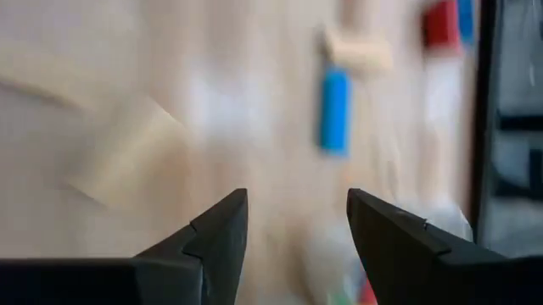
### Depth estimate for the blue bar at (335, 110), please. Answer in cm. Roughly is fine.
25 cm.

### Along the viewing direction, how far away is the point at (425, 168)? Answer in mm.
337 mm.

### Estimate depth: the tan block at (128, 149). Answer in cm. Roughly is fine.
20 cm.

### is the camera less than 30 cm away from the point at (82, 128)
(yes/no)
Yes.

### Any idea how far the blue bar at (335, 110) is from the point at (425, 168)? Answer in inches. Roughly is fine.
6 in.

